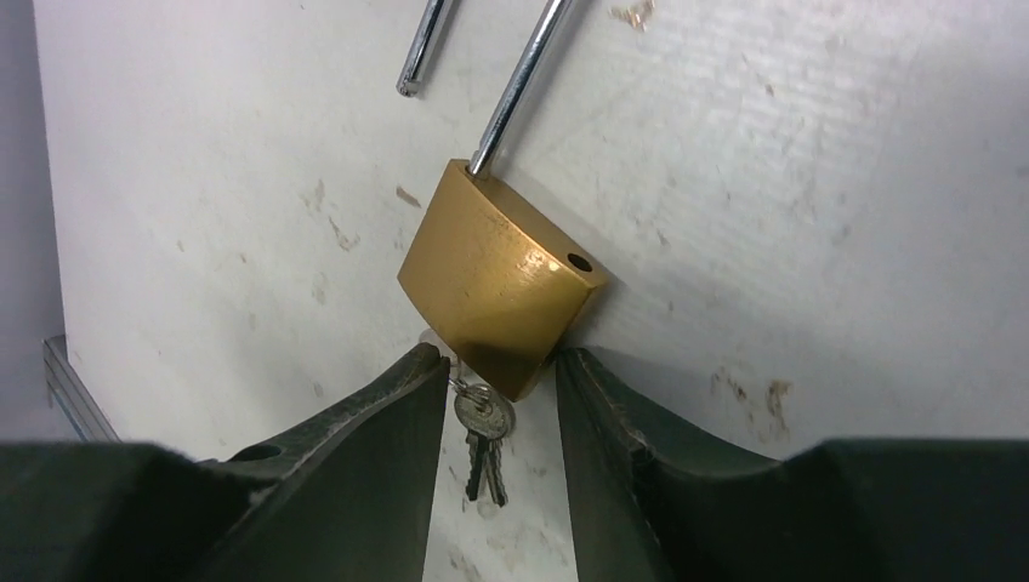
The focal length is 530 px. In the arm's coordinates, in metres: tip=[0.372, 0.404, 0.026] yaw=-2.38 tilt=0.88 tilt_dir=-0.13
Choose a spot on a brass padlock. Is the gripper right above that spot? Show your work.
Brass padlock: pixel (501, 279)
Where the gripper would land: (499, 354)
Error right in the image: about 0.004 m
Error up in the image: about 0.023 m
Image right, in the arm's axes = (cos(yaw), sin(yaw)) = (cos(-2.38), sin(-2.38)) = (-0.724, -0.690)
Image up, in the arm's axes = (-sin(yaw), cos(yaw)) = (0.690, -0.724)
Move = error right * image right + error up * image up = 0.004 * (-0.724, -0.690) + 0.023 * (0.690, -0.724) = (0.013, -0.019) m
New position = tip + move = (0.372, 0.404) + (0.013, -0.019) = (0.385, 0.385) m
Length of the move = sqrt(0.013^2 + (-0.019)^2) = 0.023 m
Lined up (within 0.02 m)? 0.023 >= 0.02, so no
